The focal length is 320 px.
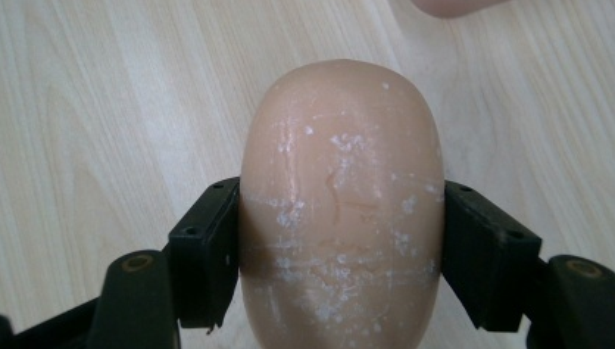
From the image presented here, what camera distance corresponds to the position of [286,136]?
0.246 feet

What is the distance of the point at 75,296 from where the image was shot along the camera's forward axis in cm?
14.8

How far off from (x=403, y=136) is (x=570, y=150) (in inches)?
4.73

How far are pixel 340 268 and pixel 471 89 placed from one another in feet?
0.397

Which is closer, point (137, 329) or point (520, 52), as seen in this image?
point (137, 329)

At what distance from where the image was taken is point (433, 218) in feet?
0.258

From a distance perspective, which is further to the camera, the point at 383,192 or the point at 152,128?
the point at 152,128

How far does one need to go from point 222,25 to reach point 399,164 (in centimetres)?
12.5

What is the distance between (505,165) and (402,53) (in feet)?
0.231

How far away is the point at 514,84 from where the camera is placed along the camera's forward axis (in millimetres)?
149

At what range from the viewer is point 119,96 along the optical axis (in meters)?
0.154

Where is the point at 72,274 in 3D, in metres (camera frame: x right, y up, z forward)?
(-0.110, -0.047, 0.149)

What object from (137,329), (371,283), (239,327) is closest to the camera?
(137,329)

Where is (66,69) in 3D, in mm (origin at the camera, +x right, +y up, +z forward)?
(-119, 52, 156)

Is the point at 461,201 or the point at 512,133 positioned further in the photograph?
the point at 512,133

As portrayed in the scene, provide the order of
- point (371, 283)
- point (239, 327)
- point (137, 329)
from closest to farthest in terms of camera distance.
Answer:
point (137, 329) < point (371, 283) < point (239, 327)

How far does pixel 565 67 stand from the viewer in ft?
0.488

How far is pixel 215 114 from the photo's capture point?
6.00 inches

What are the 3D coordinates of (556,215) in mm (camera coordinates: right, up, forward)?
(113, -19, 144)

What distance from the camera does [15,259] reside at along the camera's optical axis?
0.150 meters

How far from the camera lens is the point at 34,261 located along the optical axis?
0.491ft

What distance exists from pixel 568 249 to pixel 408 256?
117 mm
